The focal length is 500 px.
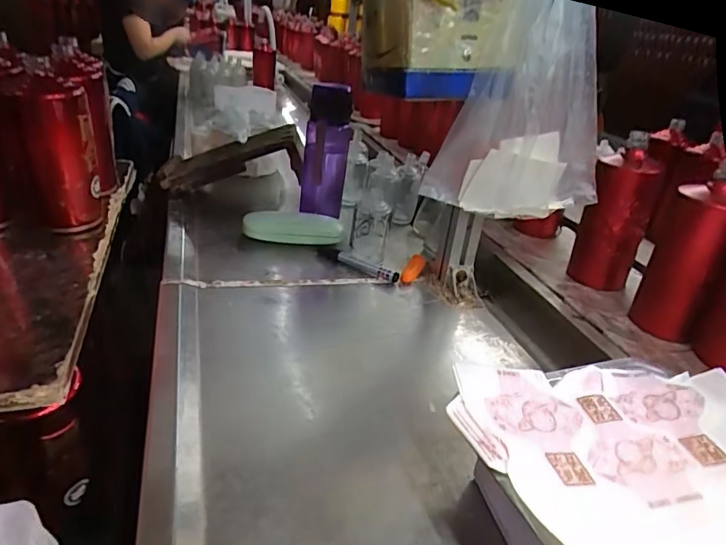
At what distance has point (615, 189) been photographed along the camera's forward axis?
674 mm

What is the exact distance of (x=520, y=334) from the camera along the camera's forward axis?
779 mm

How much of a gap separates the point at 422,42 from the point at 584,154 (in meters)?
0.231

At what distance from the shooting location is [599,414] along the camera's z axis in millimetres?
430

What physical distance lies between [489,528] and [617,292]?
17.94 inches

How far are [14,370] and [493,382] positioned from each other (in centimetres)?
39.1

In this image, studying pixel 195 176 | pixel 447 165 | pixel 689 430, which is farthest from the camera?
pixel 195 176

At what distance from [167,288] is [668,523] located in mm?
550

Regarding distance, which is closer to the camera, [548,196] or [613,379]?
[613,379]

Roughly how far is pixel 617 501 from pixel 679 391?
16.9cm

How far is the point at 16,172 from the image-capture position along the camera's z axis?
0.582 m

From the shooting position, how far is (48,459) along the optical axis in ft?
1.461

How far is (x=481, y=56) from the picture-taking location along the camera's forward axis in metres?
0.537

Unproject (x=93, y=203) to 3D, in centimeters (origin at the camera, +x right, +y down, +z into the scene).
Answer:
(-34.0, -8.7, 63.2)

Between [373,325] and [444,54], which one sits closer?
[444,54]

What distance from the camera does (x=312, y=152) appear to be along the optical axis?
2.782 ft

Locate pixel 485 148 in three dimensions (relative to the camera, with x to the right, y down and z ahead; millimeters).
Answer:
(143, -145, 586)

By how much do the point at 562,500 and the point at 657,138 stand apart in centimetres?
81.5

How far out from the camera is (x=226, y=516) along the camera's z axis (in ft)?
1.183

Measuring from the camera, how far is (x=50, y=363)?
411 millimetres

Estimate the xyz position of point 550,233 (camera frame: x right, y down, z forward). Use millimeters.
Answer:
(331, -70, 886)

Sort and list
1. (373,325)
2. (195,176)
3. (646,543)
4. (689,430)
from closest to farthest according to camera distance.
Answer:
(646,543) → (689,430) → (373,325) → (195,176)

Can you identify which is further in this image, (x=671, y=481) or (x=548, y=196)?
(x=548, y=196)
